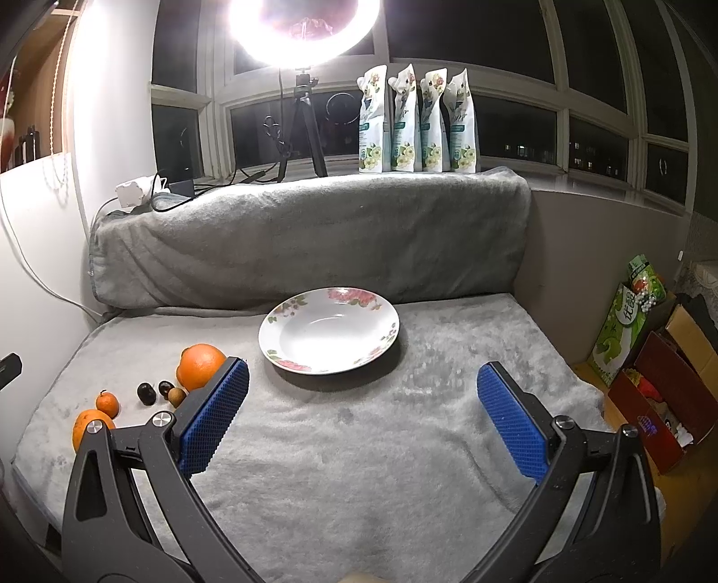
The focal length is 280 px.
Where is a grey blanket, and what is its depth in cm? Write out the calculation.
Pixel: (404, 237)
Edge pixels: (308, 179), (312, 288)
Size in pixels = √((312 - 308)² + (288 - 179)²) = 109 px
Real size ≈ 16.0 cm
Depth = focal length × real size / size in pixels = 280 × 16.0 / 109 = 41.1 cm
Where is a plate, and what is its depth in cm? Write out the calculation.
Pixel: (327, 331)
Edge pixels: (259, 344), (398, 316)
Size in pixels = √((398 - 259)² + (344 - 316)²) = 142 px
Real size ≈ 17.8 cm
Depth = focal length × real size / size in pixels = 280 × 17.8 / 142 = 35.1 cm
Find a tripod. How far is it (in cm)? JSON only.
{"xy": [303, 108], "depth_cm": 39.3}
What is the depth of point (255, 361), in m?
0.329
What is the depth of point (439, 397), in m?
0.260
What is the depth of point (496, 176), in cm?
36.9
